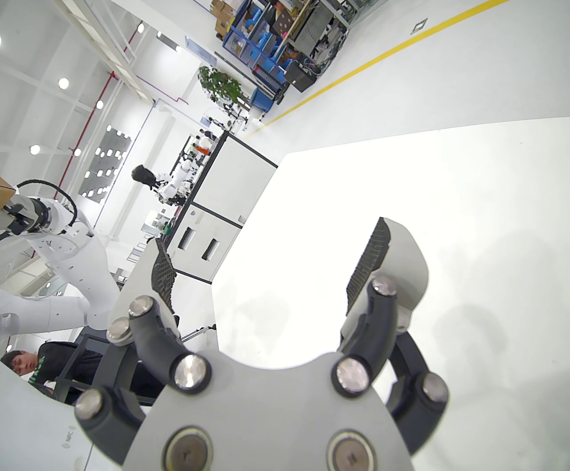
> What distance separates the surface at x=456, y=30 from the camera?
A. 118.2 cm B. 207.7 cm
A
> Tell me the distance from the viewpoint to the surface at x=147, y=17.
A. 580.4 cm B. 359.9 cm
B
> Does the surface at x=236, y=72 appear deeper in the image than the surface at x=244, y=372?
A. Yes B. No
A
> The surface at x=261, y=190: more than 66 cm from the lens or not?
A. No B. Yes
B
> Where along the depth axis is the surface at x=252, y=414, counting from the camera?
A. 2.7 cm B. 5.3 cm
B
> Please verify whether the lens is less than 900 cm from the surface at x=188, y=37.
A. Yes B. No
A
